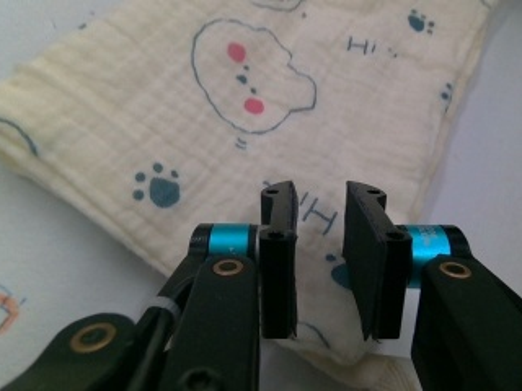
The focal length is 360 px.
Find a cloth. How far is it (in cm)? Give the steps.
Location: (204, 100)
Opposite edges: (17, 73), (424, 192)
Size in pixels = √((424 - 17)² + (192 - 73)²) = 424 px
Physical size ≈ 14.0 cm
Depth = focal length × physical size / size in pixels = 360 × 14.0 / 424 = 11.9 cm
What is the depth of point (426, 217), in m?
0.14
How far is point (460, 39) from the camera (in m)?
0.20
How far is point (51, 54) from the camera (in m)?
0.10
